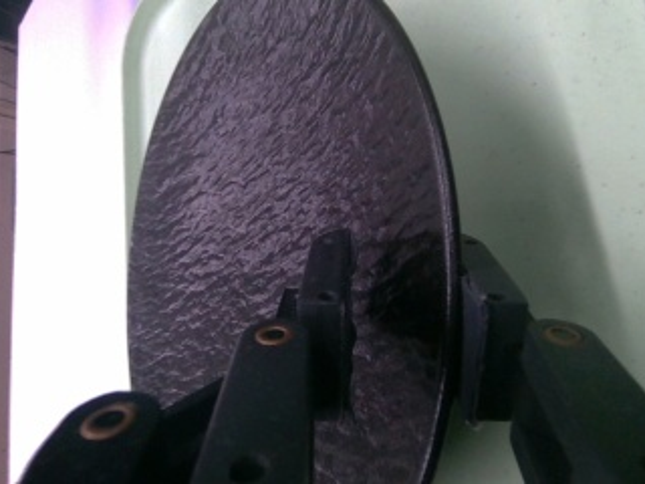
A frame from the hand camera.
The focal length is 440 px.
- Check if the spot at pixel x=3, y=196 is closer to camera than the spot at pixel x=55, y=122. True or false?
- false
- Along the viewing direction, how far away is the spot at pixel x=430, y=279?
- roughly 0.082 m
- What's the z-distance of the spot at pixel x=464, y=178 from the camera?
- roughly 0.126 m
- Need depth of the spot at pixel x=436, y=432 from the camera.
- roughly 0.078 m
